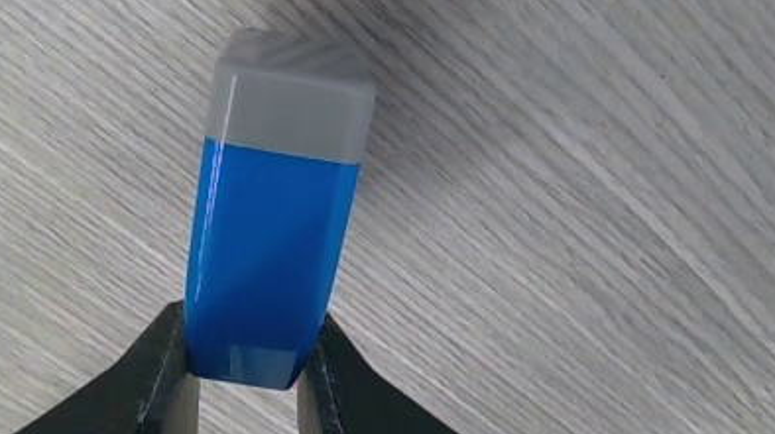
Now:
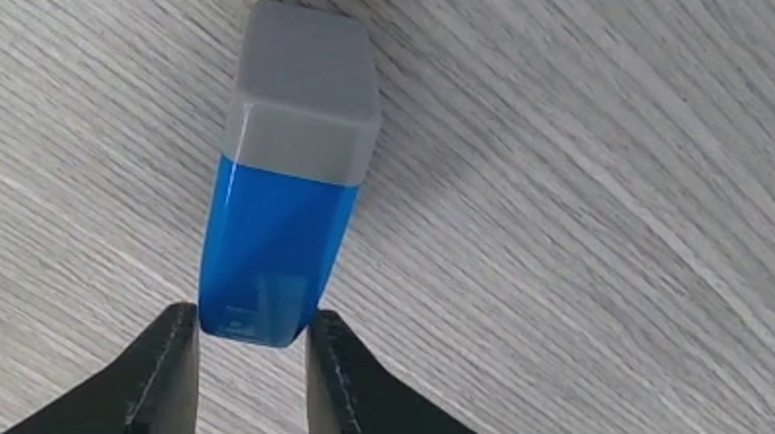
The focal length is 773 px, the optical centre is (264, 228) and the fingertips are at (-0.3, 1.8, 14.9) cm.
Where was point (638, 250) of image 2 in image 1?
[618, 230]
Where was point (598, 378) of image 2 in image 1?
[580, 361]
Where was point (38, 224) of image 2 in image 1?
[25, 187]
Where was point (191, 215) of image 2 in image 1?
[173, 181]
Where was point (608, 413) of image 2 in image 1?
[591, 398]
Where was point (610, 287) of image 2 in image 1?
[591, 268]
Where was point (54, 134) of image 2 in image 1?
[41, 98]
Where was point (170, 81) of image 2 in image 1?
[152, 47]
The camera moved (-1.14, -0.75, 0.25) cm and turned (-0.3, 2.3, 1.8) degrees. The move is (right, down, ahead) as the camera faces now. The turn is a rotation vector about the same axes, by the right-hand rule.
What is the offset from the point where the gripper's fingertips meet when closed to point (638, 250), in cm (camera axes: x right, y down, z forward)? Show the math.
Match in image 1: (618, 230)
Lens distortion: small
Corrected for the turn = (618, 230) rotated by (0.3, -2.3, -1.8) degrees = (581, 216)
Disparity in x = 581 − 638 = -57 px
Pixels from centre = 581 − 264 = 317 px
Depth = (focal length × move right − pixels from centre × move ahead) ÷ disparity = (773 × (-1.14) − 317 × 0.25) ÷ (-57) = (-881.22 − 79.25) ÷ (-57) = -960.47 ÷ (-57) = 16.9 cm
Right of the camera = (x − centre x) × depth ÷ focal length = (638 − 264) × 16.9 ÷ 773 = 8.2 cm
Down from the camera = (y − centre y) × depth ÷ focal length = (250 − 228) × 16.9 ÷ 773 = 0.5 cm
From the fingertips = (right, down, depth) − fingertips = (8.2, 0.5, 16.9) − (-0.3, 1.8, 14.9) = (8.5, -1.3, 2.0) cm
Would the fingertips close on that exact spot? no
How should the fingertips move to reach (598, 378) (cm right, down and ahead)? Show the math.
Match in image 1: (580, 361)
Lens distortion: small
Corrected for the turn = (580, 361) rotated by (0.3, -2.3, -1.8) degrees = (548, 345)
Disparity in x = 548 − 598 = -50 px
Pixels from centre = 548 − 264 = 284 px
Depth = (focal length × move right − pixels from centre × move ahead) ÷ disparity = (773 × (-1.14) − 284 × 0.25) ÷ (-50) = (-881.22 − 71) ÷ (-50) = -952.22 ÷ (-50) = 19.0 cm
Right of the camera = (x − centre x) × depth ÷ focal length = (598 − 264) × 19.0 ÷ 773 = 8.2 cm
Down from the camera = (y − centre y) × depth ÷ focal length = (378 − 228) × 19.0 ÷ 773 = 3.7 cm
From the fingertips = (right, down, depth) − fingertips = (8.2, 3.7, 19.0) − (-0.3, 1.8, 14.9) = (8.5, 1.9, 4.1) cm
Would the fingertips close on that exact spot? no
